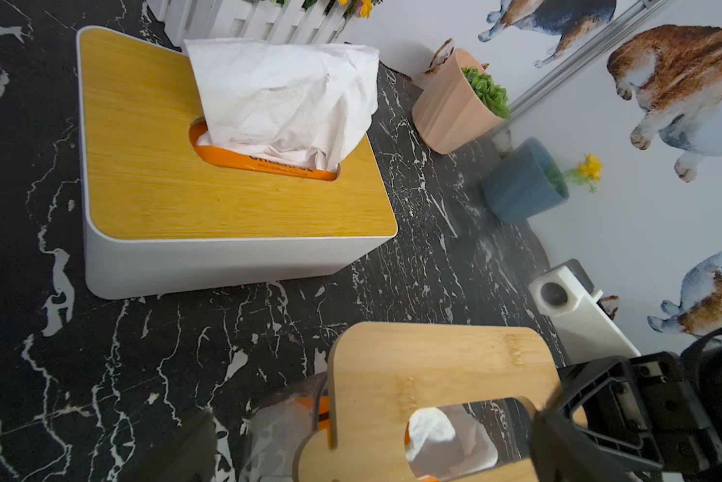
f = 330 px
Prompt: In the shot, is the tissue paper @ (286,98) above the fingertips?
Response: yes

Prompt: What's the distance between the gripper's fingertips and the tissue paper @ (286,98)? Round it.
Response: about 18 centimeters

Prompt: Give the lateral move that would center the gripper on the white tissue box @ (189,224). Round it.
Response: left by 10 centimeters

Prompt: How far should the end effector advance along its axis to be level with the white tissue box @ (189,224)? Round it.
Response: about 10 centimeters

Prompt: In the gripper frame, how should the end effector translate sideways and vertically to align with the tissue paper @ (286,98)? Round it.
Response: left by 6 centimeters, then up by 7 centimeters

